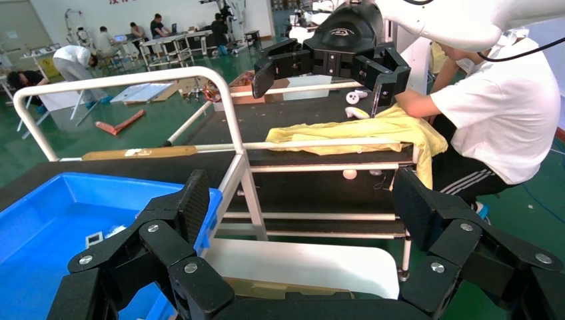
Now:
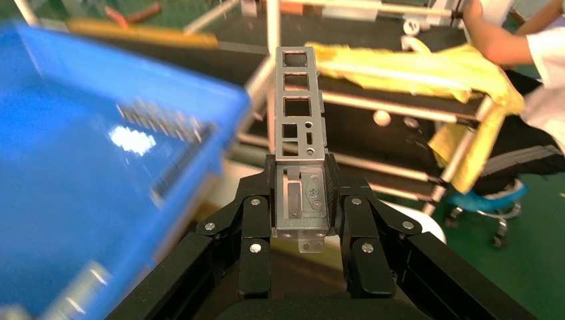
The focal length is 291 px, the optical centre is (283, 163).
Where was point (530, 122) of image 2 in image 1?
[464, 154]
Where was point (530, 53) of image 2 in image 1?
[436, 107]
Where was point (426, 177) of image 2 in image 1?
[395, 217]
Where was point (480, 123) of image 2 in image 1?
[416, 165]
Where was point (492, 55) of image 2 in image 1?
[412, 112]
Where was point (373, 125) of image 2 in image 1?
[343, 180]
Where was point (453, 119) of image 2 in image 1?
[396, 166]
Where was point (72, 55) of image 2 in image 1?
[99, 185]
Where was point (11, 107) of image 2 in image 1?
[61, 228]
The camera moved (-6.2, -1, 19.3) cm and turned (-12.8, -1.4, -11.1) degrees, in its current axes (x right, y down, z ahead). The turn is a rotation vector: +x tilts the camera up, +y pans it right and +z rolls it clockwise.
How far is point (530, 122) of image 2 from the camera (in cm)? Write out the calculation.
Match in image 1: (464, 154)
Lens distortion: small
With the camera's turn undone = (464, 154) rotated by (12.8, 1.4, 11.1) degrees = (482, 125)
Disparity in x = 482 - 530 = -48 px
Pixels from centre = 482 - 283 = 199 px
Depth = (focal length * move right - pixels from centre * move ahead) / disparity = (291 * (-6.2) - 199 * 19.3) / (-48) = (-1804.2 - 3840.7) / (-48) = -5644.9 / (-48) = 117.6 cm
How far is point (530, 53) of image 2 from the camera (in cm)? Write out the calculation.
Match in image 1: (436, 107)
Lens distortion: small
With the camera's turn undone = (436, 107) rotated by (12.8, 1.4, 11.1) degrees = (470, 69)
Disparity in x = 470 - 530 = -60 px
Pixels from centre = 470 - 283 = 187 px
Depth = (focal length * move right - pixels from centre * move ahead) / disparity = (291 * (-6.2) - 187 * 19.3) / (-60) = (-1804.2 - 3609.1) / (-60) = -5413.3 / (-60) = 90.2 cm
